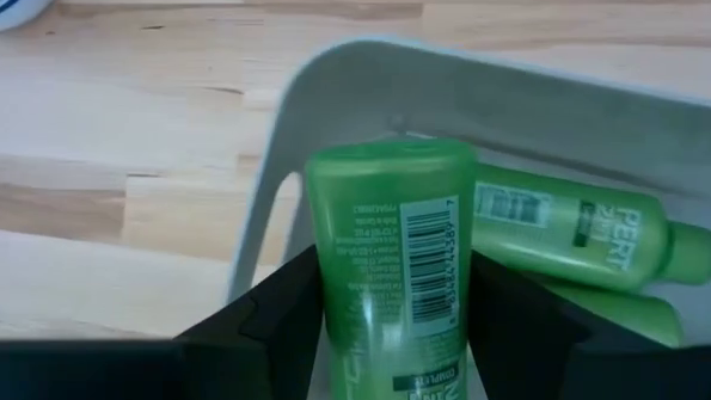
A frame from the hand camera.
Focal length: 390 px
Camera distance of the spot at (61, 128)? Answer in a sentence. Seen from the camera, the spot at (61, 128) lies at a depth of 218mm.
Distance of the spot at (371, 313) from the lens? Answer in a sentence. The spot at (371, 313) has a depth from the camera of 83mm.
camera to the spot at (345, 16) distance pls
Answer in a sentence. The range from the camera to the spot at (345, 16) is 188mm.
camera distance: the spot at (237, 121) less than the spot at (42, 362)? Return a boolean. false
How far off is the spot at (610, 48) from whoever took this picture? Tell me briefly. The camera depth at the spot at (610, 48) is 165mm.
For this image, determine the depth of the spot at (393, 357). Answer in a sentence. The distance from the camera to the spot at (393, 357) is 83mm.
